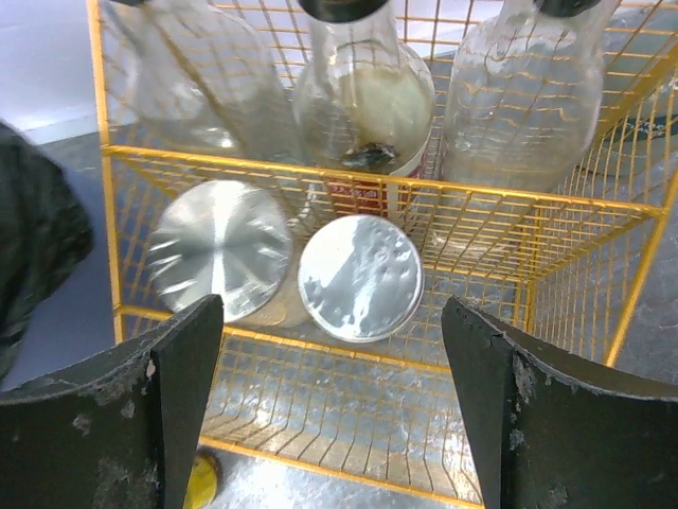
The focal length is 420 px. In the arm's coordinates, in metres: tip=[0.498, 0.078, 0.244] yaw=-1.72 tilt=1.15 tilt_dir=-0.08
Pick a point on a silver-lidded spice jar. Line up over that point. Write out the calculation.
Silver-lidded spice jar: pixel (361, 270)
Going straight down, the gripper lands at: (344, 317)
Gap right in the picture ≈ 0.009 m
Gap up in the picture ≈ 0.021 m
Picture right, in the arm's axes = (cos(yaw), sin(yaw)) = (cos(-1.72), sin(-1.72)) = (-0.149, -0.989)
Picture up, in the arm's axes = (-sin(yaw), cos(yaw)) = (0.989, -0.149)
Move = gap right × picture right + gap up × picture up = 0.009 × (-0.149, -0.989) + 0.021 × (0.989, -0.149) = (0.019, -0.012) m
Goal = tip + move = (0.498, 0.078) + (0.019, -0.012) = (0.517, 0.066) m
Length of the move = √(0.019² + (-0.012)²) = 0.022 m
Lined up already (within 0.02 m)? 0.022 ≥ 0.02, so no
